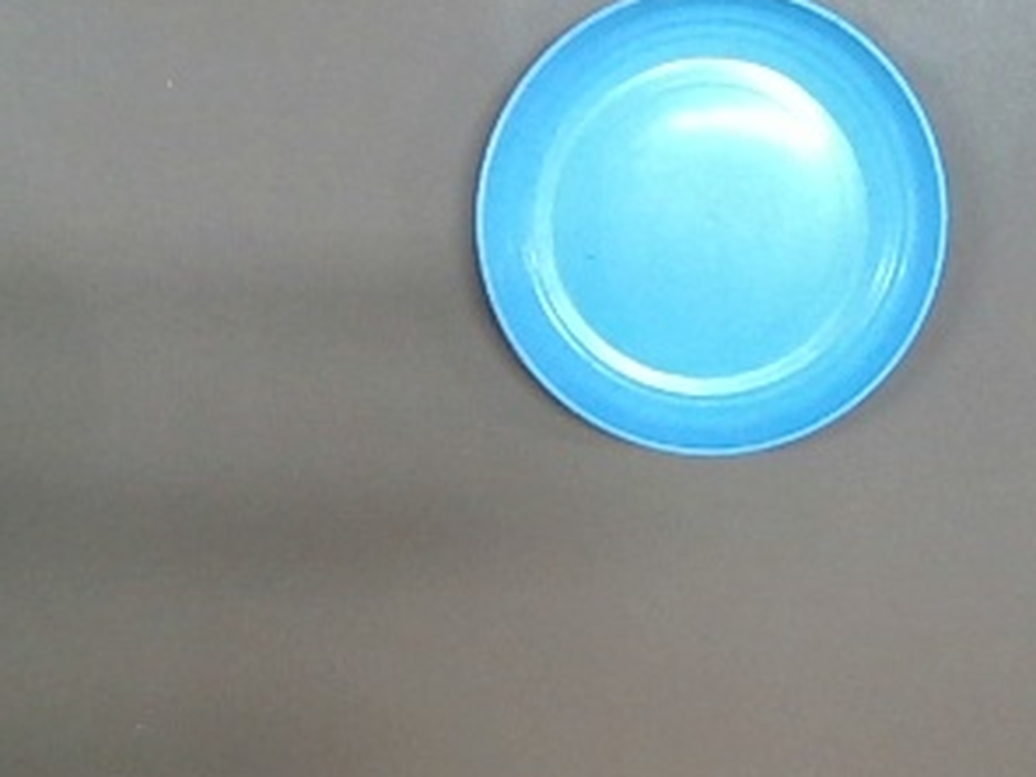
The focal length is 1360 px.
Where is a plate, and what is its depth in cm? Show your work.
Location: (712, 208)
Endpoints: (477, 218), (946, 218)
Span in pixels = 946 - 477 = 469 px
Actual span ~ 19.7 cm
Depth = focal length * actual span / span in pixels = 1360 * 19.7 / 469 = 57.1 cm
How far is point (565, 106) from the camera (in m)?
0.563
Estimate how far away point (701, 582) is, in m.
0.623
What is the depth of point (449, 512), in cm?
61.3
